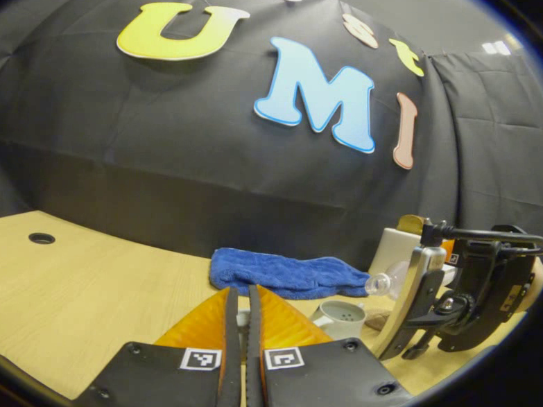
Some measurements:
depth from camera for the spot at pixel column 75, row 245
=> Somewhere near 11.6 inches.
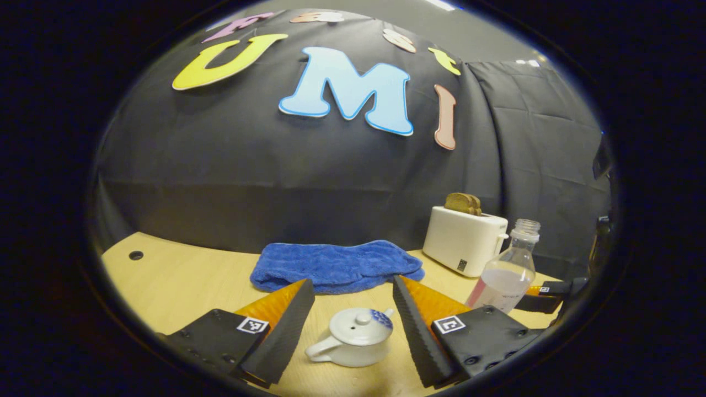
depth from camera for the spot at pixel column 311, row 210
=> Somewhere near 16.2 inches.
